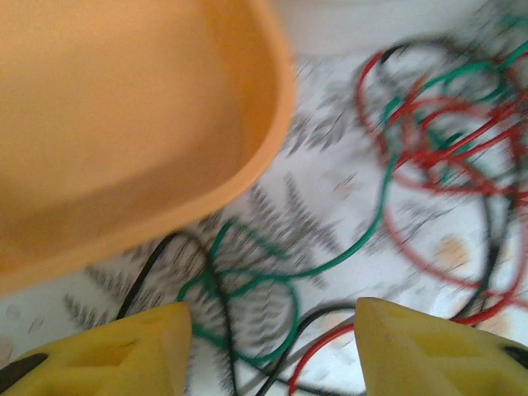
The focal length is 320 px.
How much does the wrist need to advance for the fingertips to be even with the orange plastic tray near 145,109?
10.5 centimetres along the approach axis.
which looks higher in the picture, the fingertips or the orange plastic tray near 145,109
The orange plastic tray near 145,109 is higher in the picture.
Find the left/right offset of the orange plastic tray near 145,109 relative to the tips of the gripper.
Should be 6.7 centimetres left.
